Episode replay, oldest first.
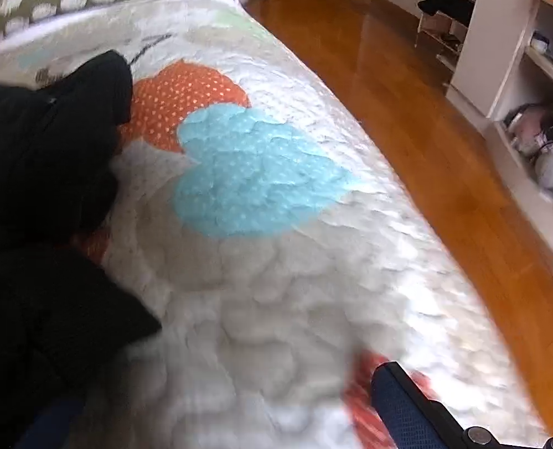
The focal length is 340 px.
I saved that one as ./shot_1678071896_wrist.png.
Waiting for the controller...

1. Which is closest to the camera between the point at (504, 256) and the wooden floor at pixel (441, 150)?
The point at (504, 256)
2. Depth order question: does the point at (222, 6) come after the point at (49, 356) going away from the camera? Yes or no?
Yes
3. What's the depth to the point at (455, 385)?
12.1 centimeters
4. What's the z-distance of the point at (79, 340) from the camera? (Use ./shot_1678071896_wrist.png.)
9.3 centimeters
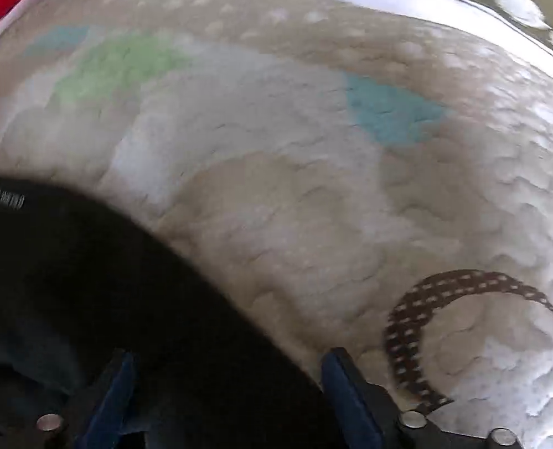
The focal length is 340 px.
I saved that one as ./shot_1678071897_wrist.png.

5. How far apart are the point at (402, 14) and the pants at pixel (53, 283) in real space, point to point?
26.8 centimeters
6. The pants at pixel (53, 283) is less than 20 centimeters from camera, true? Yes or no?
Yes
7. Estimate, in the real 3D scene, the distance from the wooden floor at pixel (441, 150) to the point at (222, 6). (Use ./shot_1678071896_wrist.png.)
102.1 centimeters
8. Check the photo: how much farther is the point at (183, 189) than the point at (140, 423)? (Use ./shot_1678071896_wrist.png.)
6.2 centimeters
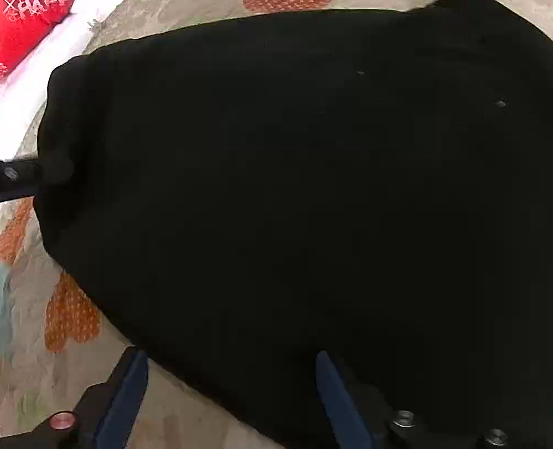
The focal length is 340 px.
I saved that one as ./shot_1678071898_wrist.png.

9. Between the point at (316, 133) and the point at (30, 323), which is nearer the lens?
The point at (316, 133)
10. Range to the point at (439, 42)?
14.2 centimeters
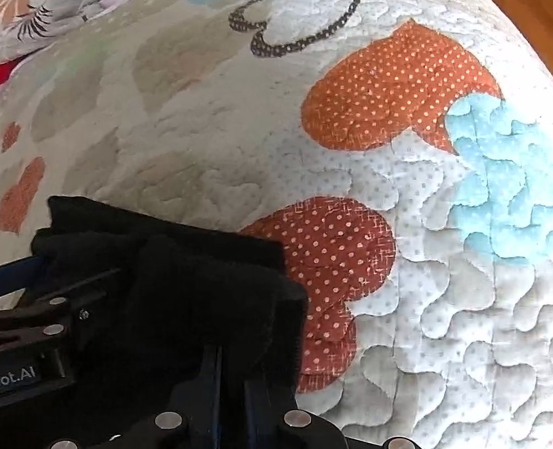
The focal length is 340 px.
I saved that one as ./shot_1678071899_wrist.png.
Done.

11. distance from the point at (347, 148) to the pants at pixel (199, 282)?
9.5 centimeters
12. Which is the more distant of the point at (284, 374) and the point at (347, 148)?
The point at (347, 148)
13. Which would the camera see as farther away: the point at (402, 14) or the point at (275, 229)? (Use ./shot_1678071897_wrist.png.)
The point at (402, 14)
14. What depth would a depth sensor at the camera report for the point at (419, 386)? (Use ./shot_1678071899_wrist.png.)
11.9 centimeters
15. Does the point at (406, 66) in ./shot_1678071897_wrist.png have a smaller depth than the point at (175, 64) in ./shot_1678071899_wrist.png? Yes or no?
Yes
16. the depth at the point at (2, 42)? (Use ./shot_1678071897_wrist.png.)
26.9 centimeters
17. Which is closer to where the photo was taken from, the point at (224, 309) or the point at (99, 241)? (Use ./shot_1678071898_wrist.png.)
The point at (224, 309)
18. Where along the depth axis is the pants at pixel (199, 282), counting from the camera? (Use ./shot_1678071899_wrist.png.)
13.0 centimeters
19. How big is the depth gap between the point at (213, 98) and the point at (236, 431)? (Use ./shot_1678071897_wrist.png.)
7.3 centimeters
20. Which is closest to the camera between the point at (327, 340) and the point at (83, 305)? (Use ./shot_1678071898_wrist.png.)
The point at (327, 340)
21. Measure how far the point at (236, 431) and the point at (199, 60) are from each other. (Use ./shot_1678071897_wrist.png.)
19.1 centimeters
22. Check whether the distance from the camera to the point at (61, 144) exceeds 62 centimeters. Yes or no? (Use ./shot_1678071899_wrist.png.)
No
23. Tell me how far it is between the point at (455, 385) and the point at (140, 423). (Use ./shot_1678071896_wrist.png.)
12.9 centimeters
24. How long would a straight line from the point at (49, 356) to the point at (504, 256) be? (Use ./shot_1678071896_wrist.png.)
109.2 centimeters
